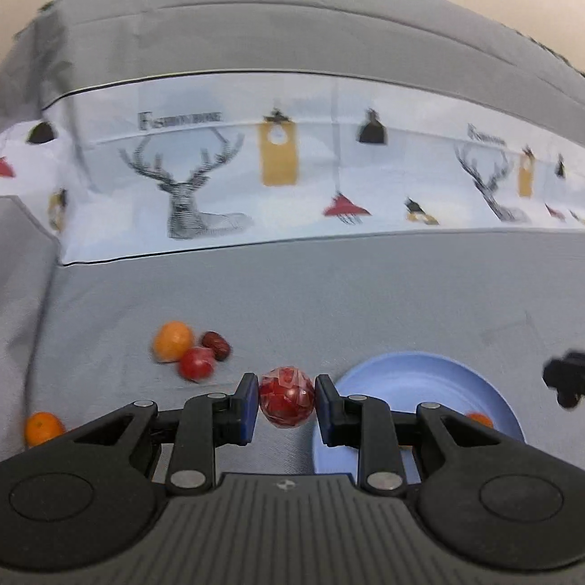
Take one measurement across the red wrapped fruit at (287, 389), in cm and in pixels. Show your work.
True span ≈ 2.7 cm
Endpoints: (287, 366), (287, 427)
Span in the image = 427 - 366 = 61 px
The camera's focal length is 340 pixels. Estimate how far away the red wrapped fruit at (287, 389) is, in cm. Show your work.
Distance from the camera = focal length * true span / span in the image = 340 * 2.7 / 61 = 15.0 cm
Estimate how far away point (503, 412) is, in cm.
26.5
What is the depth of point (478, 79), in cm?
50.4
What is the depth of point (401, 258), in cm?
45.8
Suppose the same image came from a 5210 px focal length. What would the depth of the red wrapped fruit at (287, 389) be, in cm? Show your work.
Distance from the camera = focal length * true span / span in the image = 5210 * 2.7 / 61 = 230.6 cm
